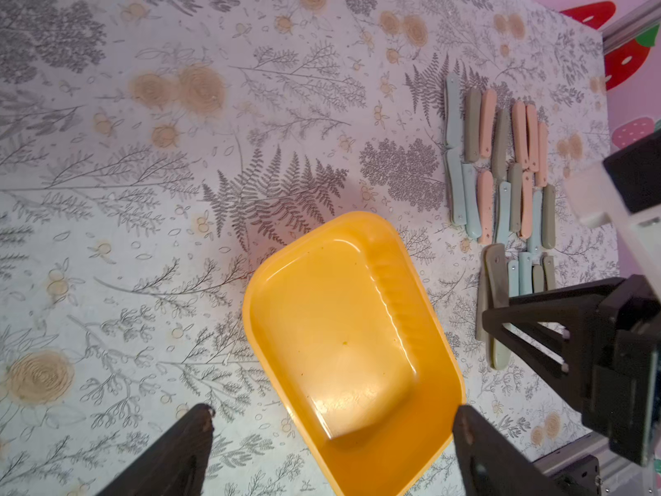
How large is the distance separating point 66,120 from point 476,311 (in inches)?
18.99

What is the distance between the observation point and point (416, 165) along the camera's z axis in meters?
0.361

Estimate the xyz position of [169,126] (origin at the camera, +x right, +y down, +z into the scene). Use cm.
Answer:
(-14.9, -10.5, 26.6)

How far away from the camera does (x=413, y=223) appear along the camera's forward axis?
1.161 feet

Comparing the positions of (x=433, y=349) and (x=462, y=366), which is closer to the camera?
(x=433, y=349)

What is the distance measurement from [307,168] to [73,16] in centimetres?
22.5

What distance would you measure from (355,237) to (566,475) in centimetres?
49.6

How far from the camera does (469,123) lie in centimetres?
38.7

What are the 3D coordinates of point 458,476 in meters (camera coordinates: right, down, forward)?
(0.171, 0.285, 0.354)

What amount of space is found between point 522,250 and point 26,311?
1.887 ft

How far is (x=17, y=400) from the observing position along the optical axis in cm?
21.6

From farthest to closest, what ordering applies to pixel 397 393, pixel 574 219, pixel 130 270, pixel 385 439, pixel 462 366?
pixel 574 219, pixel 462 366, pixel 397 393, pixel 385 439, pixel 130 270

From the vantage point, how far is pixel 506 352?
389 millimetres

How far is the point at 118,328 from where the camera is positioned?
9.48 inches

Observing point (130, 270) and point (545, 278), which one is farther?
point (545, 278)

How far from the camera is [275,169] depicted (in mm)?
297

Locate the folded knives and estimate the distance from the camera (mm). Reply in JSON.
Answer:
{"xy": [507, 172], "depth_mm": 423}

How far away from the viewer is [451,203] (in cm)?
37.2
